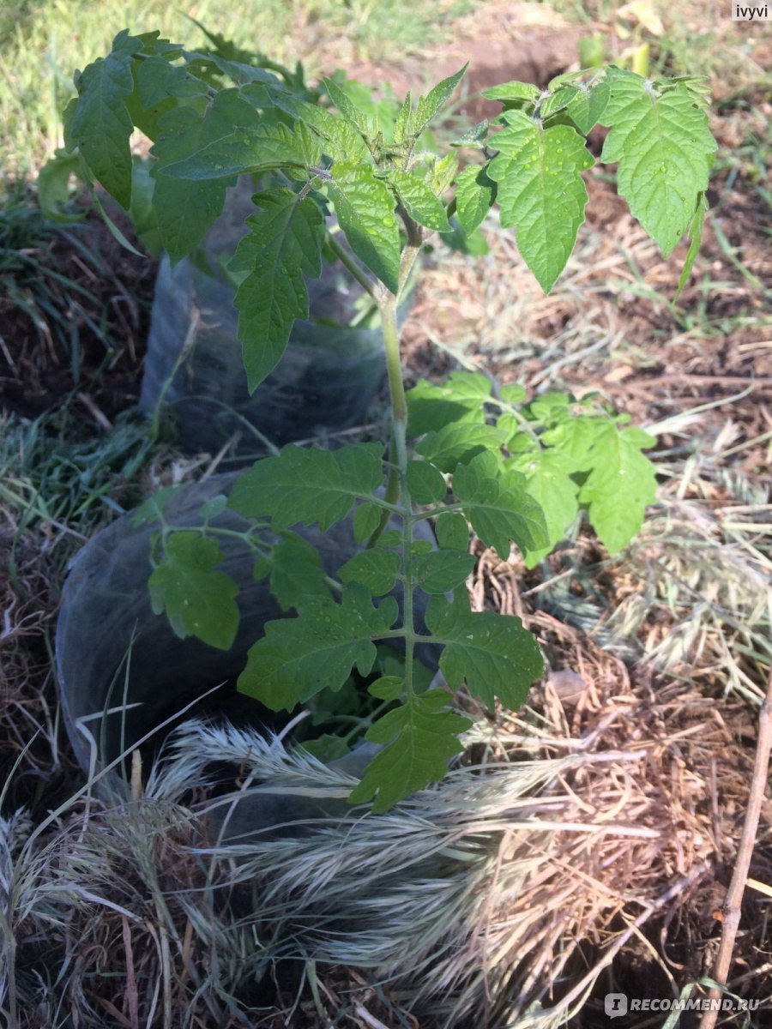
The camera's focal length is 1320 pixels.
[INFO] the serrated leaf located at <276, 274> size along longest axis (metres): 0.09
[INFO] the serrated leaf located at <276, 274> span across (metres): 0.04
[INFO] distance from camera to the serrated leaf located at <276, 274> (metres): 0.57
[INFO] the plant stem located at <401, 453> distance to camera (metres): 0.67
